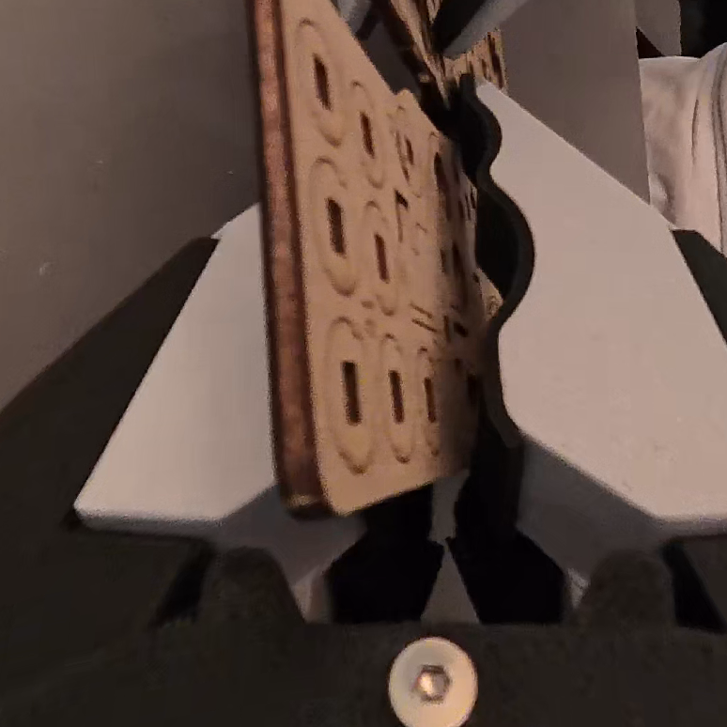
point-to-point distance point <115, 141>–point <172, 511> (metres) = 0.103
distance from camera to point <342, 26> (metres) = 0.067
point <115, 141> farther than point <199, 600> by (metres) = 0.082
sensor-to-point <172, 511> distance (metres) = 0.073
